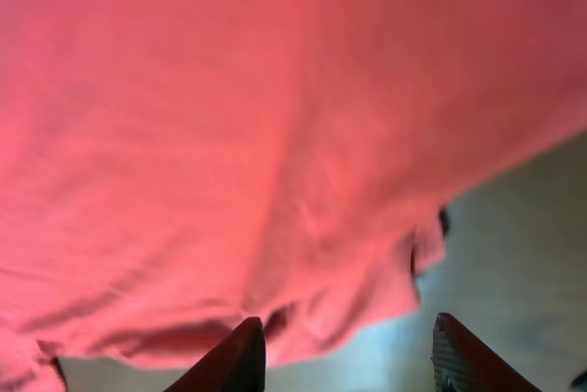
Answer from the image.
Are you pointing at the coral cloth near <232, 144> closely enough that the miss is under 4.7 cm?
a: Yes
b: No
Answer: b
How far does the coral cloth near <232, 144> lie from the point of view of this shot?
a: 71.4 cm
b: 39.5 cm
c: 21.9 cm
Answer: c
